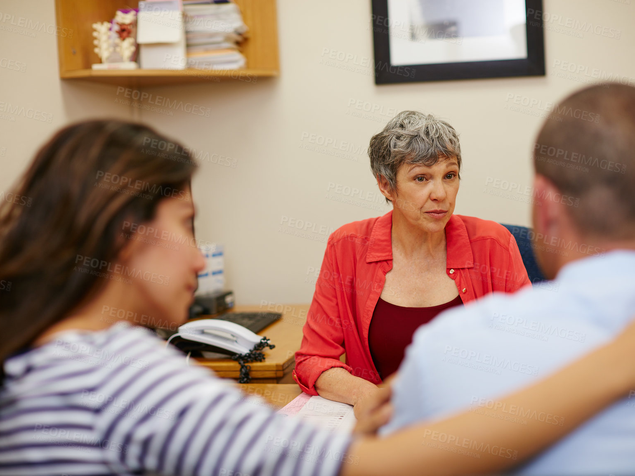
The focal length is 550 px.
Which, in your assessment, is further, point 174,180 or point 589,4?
point 589,4

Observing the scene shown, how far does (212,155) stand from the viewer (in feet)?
8.70

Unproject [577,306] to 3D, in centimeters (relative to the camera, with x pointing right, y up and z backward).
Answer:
(29, -8, -60)

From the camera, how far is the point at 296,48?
98.9 inches

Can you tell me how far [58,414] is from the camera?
1.96 feet

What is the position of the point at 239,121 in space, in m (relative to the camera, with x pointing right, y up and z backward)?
(-0.37, 0.55, -2.61)

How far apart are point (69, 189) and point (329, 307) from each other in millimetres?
1078

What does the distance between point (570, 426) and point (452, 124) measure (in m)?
2.02

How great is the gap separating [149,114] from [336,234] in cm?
137

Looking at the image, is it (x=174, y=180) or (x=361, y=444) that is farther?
(x=174, y=180)

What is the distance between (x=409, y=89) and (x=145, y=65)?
1.13m

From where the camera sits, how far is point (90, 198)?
2.22 ft

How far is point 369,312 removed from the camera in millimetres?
1690

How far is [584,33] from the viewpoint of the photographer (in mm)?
2281

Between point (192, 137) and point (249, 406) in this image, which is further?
point (192, 137)

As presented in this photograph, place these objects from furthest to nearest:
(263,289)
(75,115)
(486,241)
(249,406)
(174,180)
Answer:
(263,289) → (75,115) → (486,241) → (174,180) → (249,406)

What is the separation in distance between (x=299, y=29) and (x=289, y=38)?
0.20 feet

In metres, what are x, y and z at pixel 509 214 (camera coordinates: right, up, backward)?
(0.85, 0.10, -2.42)

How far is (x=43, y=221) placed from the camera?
0.68 m

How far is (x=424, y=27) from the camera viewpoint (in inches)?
93.2

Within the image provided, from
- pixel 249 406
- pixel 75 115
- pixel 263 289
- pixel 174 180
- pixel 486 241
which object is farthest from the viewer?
pixel 263 289

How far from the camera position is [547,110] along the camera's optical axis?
2.35 m

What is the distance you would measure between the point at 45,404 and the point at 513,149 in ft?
7.19
